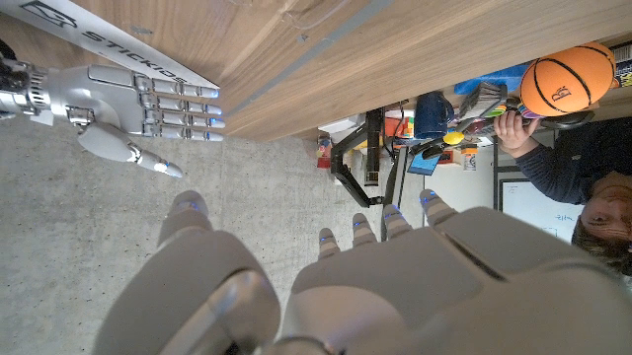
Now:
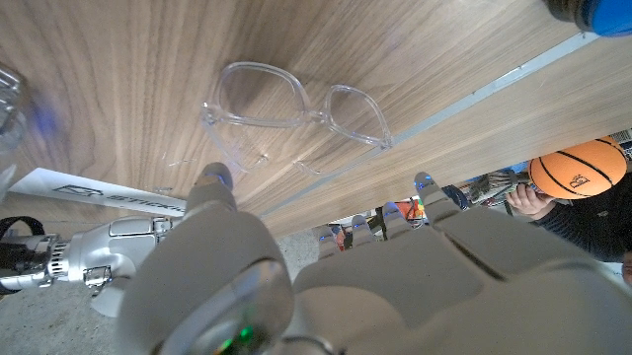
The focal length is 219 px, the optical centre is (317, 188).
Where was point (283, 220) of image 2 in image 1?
[272, 113]
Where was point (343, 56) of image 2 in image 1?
out of view
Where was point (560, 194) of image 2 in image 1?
[541, 110]
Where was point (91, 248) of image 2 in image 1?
[70, 85]
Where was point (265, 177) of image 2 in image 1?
[251, 32]
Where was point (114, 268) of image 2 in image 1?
[97, 113]
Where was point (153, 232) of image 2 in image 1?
[135, 87]
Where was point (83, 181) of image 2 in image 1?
[53, 2]
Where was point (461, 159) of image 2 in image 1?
[455, 46]
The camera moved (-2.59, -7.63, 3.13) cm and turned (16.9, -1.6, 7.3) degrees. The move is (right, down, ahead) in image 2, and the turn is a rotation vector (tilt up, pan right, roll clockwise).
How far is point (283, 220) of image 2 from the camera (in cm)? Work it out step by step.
Same point in image 1: (272, 113)
Lens distortion: small, but non-square pixels can throw off triangulation
Estimated depth ≈ 62.3 cm
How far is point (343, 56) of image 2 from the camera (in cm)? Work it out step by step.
Same point in image 1: out of view, so can't triangulate
Estimated depth ≈ 15.2 cm
